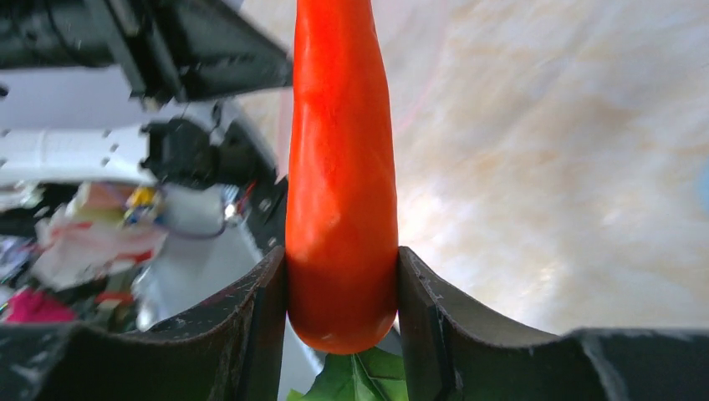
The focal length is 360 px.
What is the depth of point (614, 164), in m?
0.247
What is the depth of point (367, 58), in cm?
13.2
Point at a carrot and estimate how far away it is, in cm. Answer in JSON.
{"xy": [341, 166], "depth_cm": 12.4}
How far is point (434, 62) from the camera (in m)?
0.352
